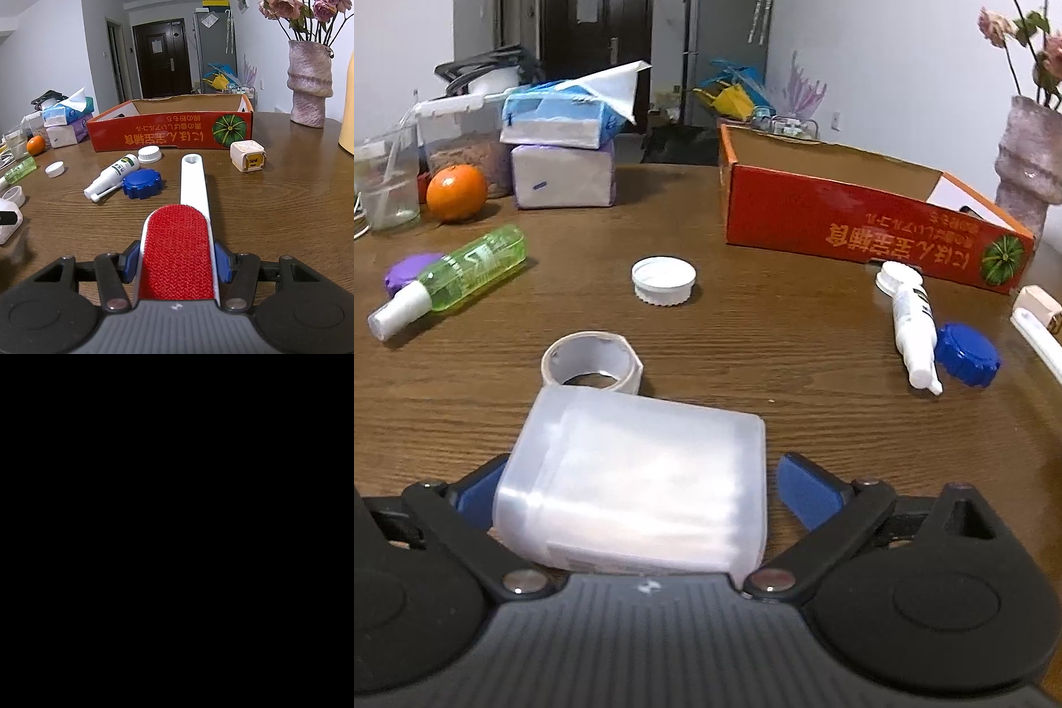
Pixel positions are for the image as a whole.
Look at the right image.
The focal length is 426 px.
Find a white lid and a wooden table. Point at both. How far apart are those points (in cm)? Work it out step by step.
White lid: at (663, 278), depth ~ 26.9 cm
Wooden table: at (766, 343), depth ~ 24.6 cm
Gap in the image plane ~ 7.4 cm
Depth gap = 26.9 - 24.6 = 2.3 cm
Distance = sqrt(gap in the image plane**2 + depth gap**2) = sqrt(7.4**2 + 2.3**2) = 7.7 cm
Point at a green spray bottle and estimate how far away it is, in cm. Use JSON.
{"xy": [460, 275], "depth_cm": 25.6}
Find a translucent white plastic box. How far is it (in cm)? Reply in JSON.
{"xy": [642, 462], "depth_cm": 13.0}
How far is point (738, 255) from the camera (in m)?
0.334
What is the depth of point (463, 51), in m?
1.984
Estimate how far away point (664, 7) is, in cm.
331.7
